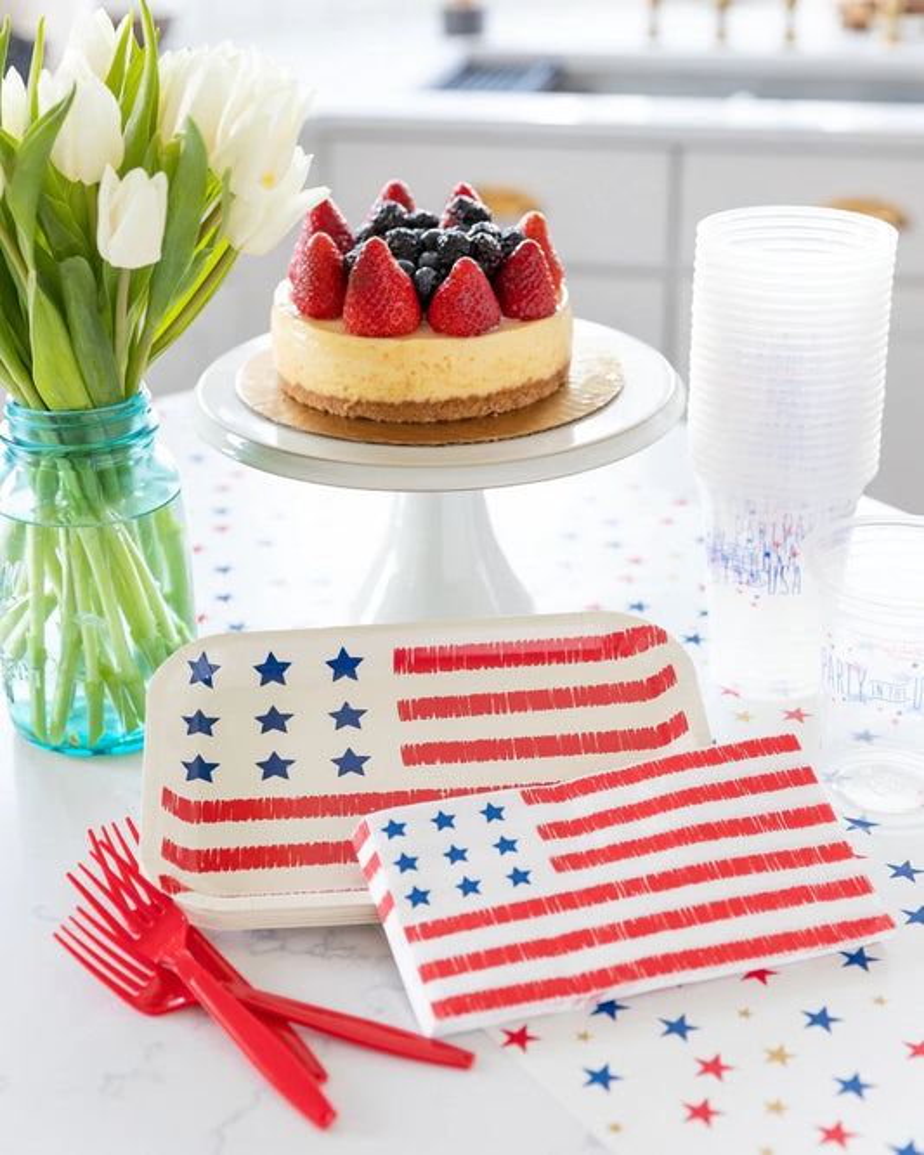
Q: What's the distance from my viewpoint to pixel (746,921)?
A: 93.0 cm.
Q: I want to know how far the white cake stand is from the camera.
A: 107.9 cm.
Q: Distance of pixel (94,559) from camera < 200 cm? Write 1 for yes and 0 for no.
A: 1
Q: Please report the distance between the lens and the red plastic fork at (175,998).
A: 92.5 cm.
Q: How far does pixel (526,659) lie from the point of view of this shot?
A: 106.4 cm.
